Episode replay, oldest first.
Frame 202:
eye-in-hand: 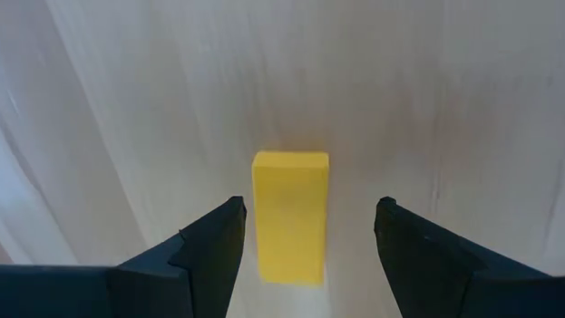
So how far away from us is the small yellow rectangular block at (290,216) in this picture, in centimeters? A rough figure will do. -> 11
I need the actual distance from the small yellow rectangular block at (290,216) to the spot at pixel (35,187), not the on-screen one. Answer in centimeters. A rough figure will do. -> 13
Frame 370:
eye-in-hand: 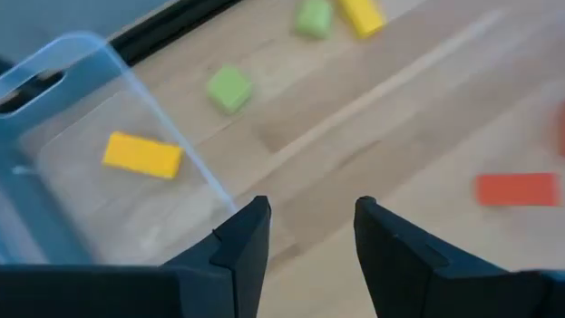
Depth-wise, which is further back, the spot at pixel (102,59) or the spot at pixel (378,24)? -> spot at pixel (378,24)
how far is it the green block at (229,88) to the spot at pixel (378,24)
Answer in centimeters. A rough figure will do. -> 16
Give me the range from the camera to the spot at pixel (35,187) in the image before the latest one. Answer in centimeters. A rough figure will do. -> 15
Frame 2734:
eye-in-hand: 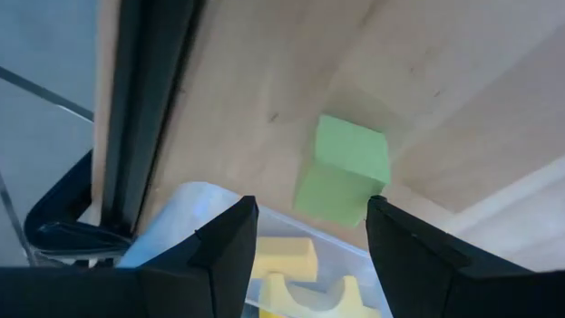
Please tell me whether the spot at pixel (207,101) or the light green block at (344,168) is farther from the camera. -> spot at pixel (207,101)
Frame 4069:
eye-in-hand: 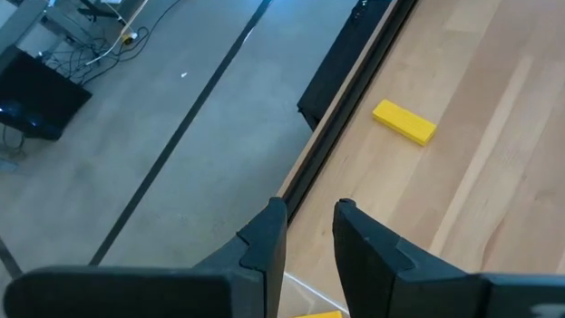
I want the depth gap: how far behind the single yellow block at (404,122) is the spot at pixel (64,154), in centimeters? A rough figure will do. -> 169
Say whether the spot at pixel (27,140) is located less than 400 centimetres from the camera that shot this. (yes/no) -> yes
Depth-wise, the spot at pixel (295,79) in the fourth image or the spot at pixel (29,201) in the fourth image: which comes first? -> spot at pixel (295,79) in the fourth image
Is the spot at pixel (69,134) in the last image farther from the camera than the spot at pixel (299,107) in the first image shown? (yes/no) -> yes
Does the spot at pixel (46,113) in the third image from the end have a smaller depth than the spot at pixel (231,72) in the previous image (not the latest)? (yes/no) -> no
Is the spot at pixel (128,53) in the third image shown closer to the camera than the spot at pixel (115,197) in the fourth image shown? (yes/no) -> yes
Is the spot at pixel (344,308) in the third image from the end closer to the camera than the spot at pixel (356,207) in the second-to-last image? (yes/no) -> no
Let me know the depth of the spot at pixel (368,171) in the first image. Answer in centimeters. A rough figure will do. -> 12
